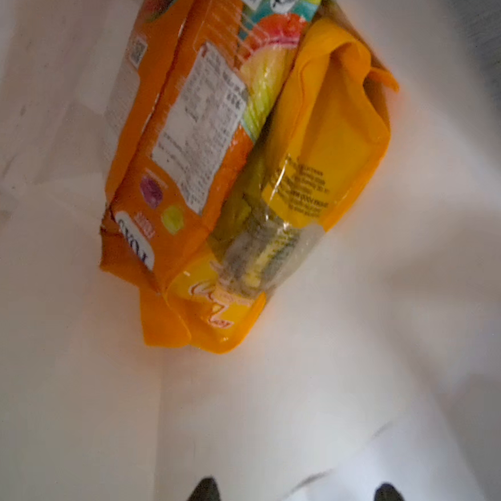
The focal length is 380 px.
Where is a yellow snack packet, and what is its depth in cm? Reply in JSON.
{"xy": [321, 146], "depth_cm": 17.0}
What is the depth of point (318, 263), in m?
0.219
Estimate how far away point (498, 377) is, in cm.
14.7
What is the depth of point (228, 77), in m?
0.163
